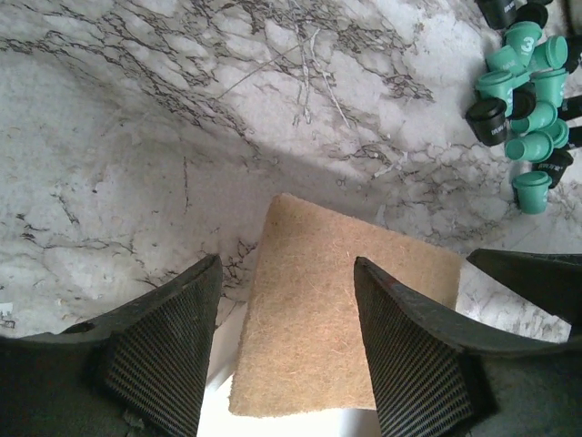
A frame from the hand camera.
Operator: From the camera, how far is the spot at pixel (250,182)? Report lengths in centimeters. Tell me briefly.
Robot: Roughly 23.8 cm from the viewpoint.
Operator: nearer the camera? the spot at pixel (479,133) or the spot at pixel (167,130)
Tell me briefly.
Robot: That would be the spot at pixel (167,130).
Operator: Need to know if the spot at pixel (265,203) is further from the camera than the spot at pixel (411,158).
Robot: nope
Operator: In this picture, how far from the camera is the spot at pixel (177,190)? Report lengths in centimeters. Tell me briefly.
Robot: 21.3 cm from the camera.
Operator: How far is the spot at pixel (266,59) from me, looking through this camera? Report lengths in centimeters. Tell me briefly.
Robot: About 24.6 cm.
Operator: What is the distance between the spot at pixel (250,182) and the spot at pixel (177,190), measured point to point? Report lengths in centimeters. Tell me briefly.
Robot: It's about 4.8 cm.
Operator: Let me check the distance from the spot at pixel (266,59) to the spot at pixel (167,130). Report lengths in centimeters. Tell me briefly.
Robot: Somewhere around 8.9 cm.
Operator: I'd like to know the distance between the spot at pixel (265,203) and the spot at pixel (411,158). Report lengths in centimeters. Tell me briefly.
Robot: It comes to 15.6 cm.
